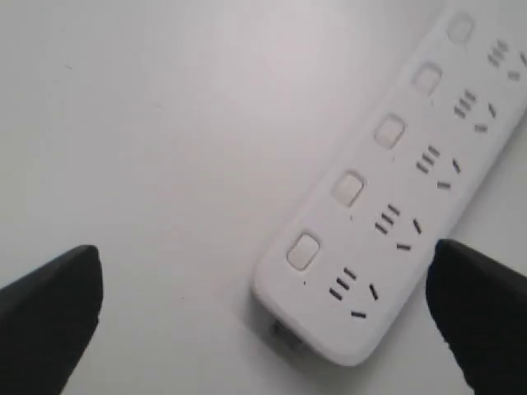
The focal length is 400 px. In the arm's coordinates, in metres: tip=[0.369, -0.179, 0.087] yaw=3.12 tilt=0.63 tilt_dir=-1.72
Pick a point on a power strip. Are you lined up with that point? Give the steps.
Power strip: pixel (338, 275)
Spot straight below the gripper: (245, 288)
Error right in the picture ≈ 0.046 m
Error up in the picture ≈ 0.007 m
Picture right, in the arm's axes = (cos(yaw), sin(yaw)) = (cos(3.12), sin(3.12)) = (-1.000, 0.022)
Picture up, in the arm's axes = (-sin(yaw), cos(yaw)) = (-0.022, -1.000)
Move = error right × picture right + error up × picture up = 0.046 × (-1.000, 0.022) + 0.007 × (-0.022, -1.000) = (-0.046, -0.006) m
New position = tip + move = (0.369, -0.179) + (-0.046, -0.006) = (0.323, -0.185) m
Distance to move = √((-0.046)² + (-0.006)²) = 0.046 m
Lined up (within 0.02 m)? 0.046 ≥ 0.02, so no
